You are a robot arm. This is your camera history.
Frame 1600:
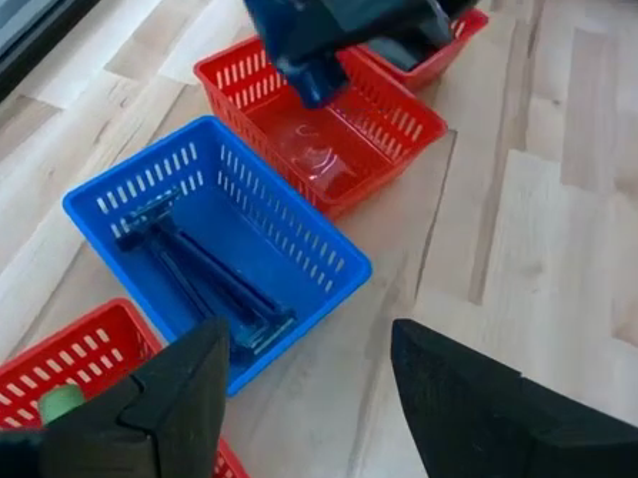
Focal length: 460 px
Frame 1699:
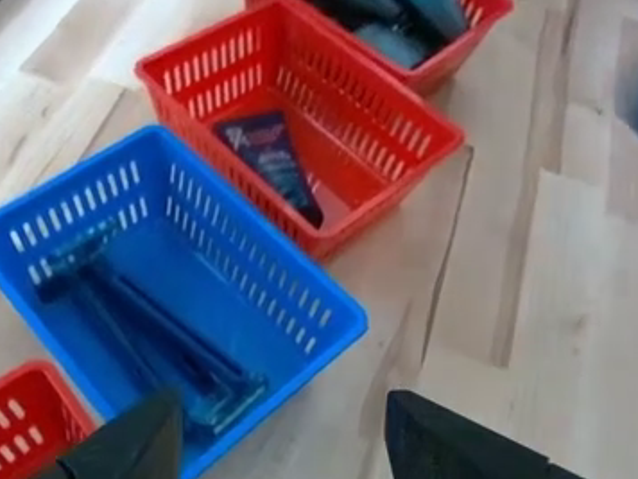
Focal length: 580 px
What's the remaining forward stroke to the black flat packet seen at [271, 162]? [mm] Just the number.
267
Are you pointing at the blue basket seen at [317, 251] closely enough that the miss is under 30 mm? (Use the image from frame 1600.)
no
